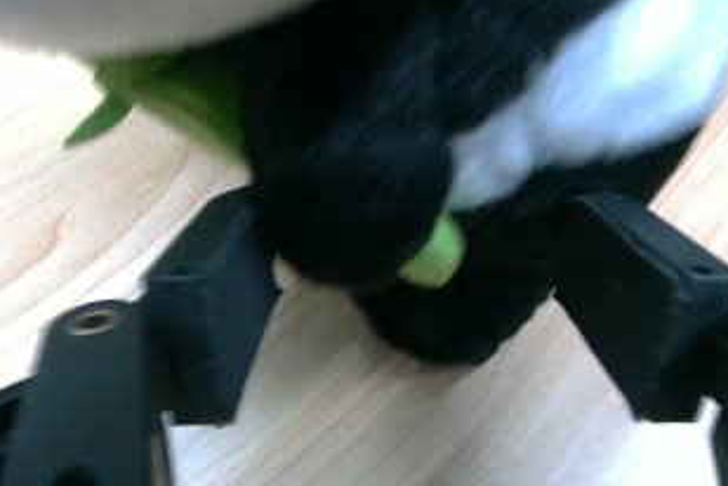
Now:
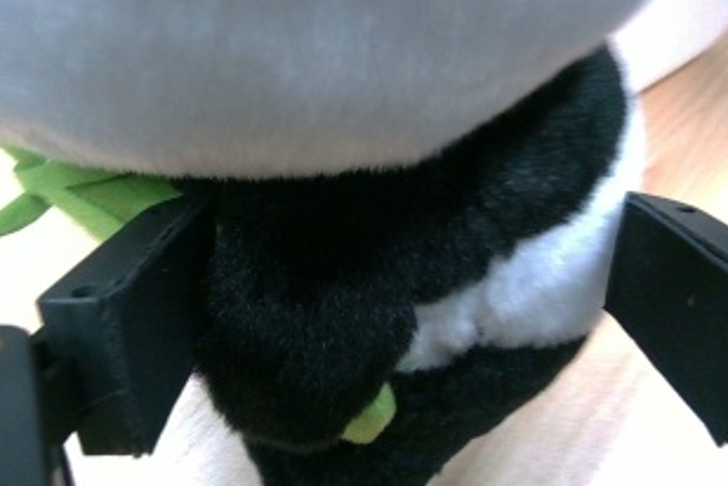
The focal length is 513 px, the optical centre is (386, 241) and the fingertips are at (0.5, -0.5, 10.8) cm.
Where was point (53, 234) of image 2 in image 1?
[141, 132]
